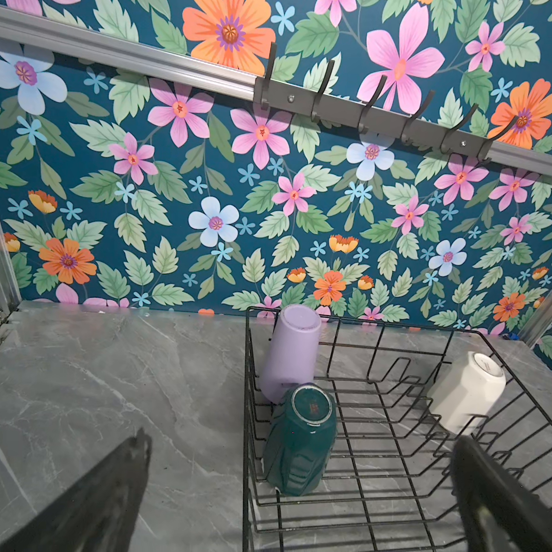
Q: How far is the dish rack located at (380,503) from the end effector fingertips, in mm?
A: 410mm.
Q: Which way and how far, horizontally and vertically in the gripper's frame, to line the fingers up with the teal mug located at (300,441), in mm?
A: Right 4mm, down 205mm.
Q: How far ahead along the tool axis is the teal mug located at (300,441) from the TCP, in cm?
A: 16.0cm.
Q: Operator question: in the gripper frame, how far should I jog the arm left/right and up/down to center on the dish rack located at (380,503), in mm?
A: Right 112mm, down 350mm.
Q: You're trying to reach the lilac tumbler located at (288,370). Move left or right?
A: Left.
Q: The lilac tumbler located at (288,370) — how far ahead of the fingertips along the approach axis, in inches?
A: 10.9in.
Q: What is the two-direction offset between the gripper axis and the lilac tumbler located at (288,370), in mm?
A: Left 12mm, down 219mm.
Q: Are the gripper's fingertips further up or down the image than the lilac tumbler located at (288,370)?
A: Down.
